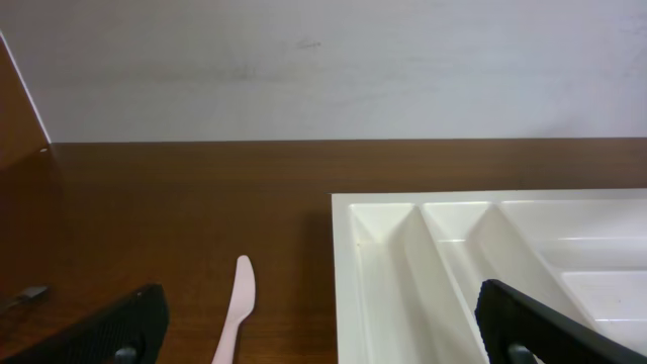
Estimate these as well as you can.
Question: 30 cm: is pixel (x=78, y=54) farther than that from the camera?
Answer: Yes.

Question: Need the farther of pixel (x=471, y=43) and pixel (x=317, y=240) from the camera. Tell me briefly.
Answer: Pixel (x=471, y=43), it's more distant.

Question: farther from camera: pixel (x=598, y=243) than pixel (x=103, y=288)?
Answer: Yes.

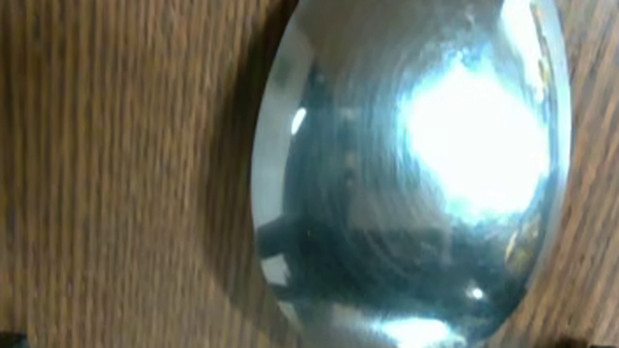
Question: 4.5 cm: is pixel (x=470, y=252) farther than that from the camera?
Answer: Yes.

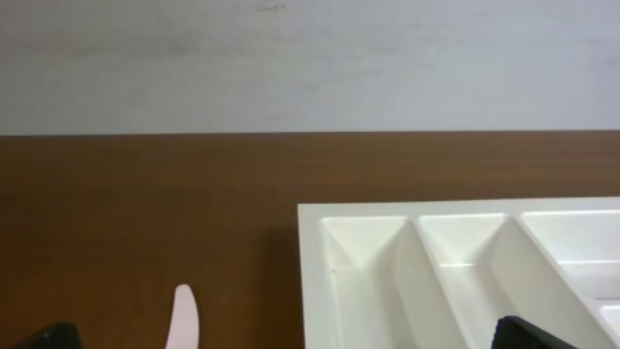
Question: 40 cm: is pixel (x=180, y=89) farther than that from the camera?
Answer: Yes.

